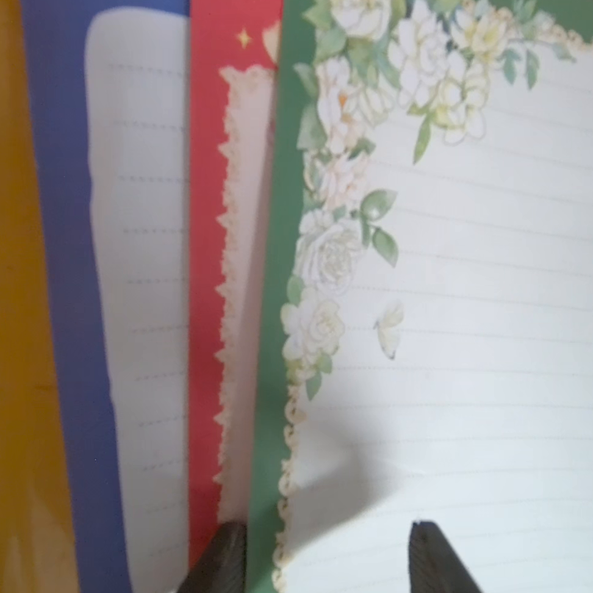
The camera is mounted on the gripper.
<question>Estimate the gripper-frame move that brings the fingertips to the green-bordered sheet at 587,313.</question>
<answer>right 6.9 centimeters, then up 3.8 centimeters, then forward 3.2 centimeters</answer>
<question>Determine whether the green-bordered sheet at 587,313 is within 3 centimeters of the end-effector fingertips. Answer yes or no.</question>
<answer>no</answer>
